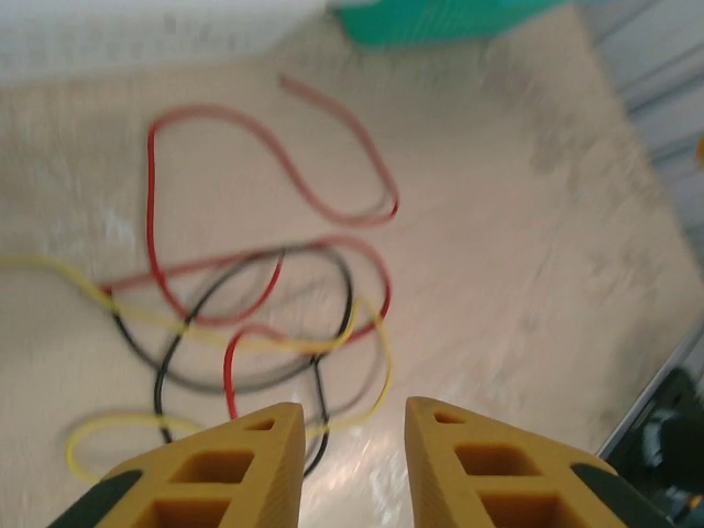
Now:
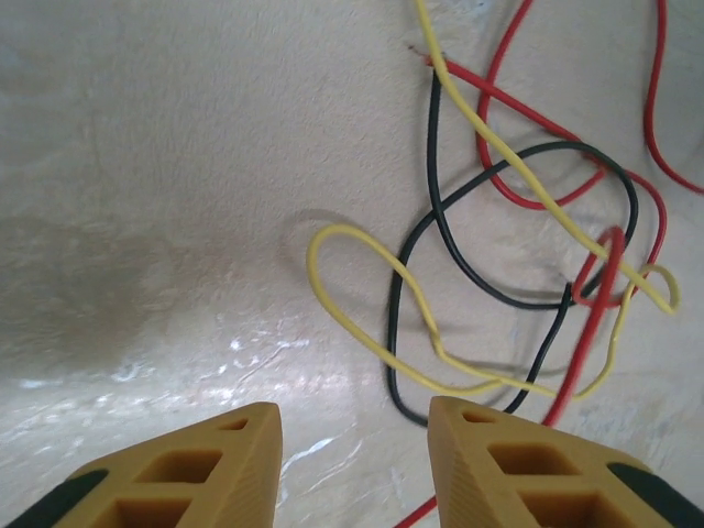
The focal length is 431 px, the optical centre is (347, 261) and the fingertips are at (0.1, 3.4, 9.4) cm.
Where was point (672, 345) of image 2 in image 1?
[459, 318]
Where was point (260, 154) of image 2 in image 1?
[4, 412]
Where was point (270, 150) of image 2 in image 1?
[13, 409]
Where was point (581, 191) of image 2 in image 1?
[273, 283]
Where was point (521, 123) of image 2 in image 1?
[197, 274]
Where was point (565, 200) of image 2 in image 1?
[266, 296]
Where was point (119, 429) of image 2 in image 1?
out of view
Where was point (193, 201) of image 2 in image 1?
out of view
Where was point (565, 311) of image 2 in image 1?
[318, 365]
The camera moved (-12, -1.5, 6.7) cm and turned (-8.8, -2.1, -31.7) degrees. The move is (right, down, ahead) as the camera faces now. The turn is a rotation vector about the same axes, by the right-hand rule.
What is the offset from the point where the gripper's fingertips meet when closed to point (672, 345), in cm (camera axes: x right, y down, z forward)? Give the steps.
Match in image 1: (459, 318)
Lens distortion: small
Corrected for the turn = (459, 318) rotated by (8.8, 2.1, 31.7) degrees = (444, 309)
Parallax in x = 444 - 672 = -228 px
Pixels from centre = 444 - 347 = 97 px
Depth = (focal length * move right - pixels from centre * move ahead) / parallax = (431 * (-12) - 97 * 6.7) / (-228) = (-5172 - 649.9) / (-228) = -5821.9 / (-228) = 25.5 cm
Right of the camera ≈ 19.6 cm
Down from the camera ≈ 5.1 cm
Offset = (right, down, depth) - fingertips = (19.6, 5.1, 25.5) - (0.1, 3.4, 9.4) = (19.5, 1.7, 16.1) cm
Between the fingers? no
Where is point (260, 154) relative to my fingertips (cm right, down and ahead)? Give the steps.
Match in image 1: (4, 412)
Lens distortion: small
Corrected for the turn = (4, 412) rotated by (8.8, 2.1, 31.7) degrees = (21, 153)
Parallax in x = 21 - 260 = -239 px
Pixels from centre = 21 - 347 = -326 px
Depth = (focal length * move right - pixels from centre * move ahead) / parallax = (431 * (-12) - (-326) * 6.7) / (-239) = (-5172 - (-2184.2)) / (-239) = -2987.8 / (-239) = 12.5 cm
Right of the camera = (x - centre x) * depth / focal length = (260 - 347) * 12.5 / 431 = -2.5 cm
Down from the camera = (y - centre y) * depth / focal length = (154 - 261) * 12.5 / 431 = -3.1 cm
Offset = (right, down, depth) - fingertips = (-2.5, -3.1, 12.5) - (0.1, 3.4, 9.4) = (-2.6, -6.5, 3.1) cm
Between the fingers? no
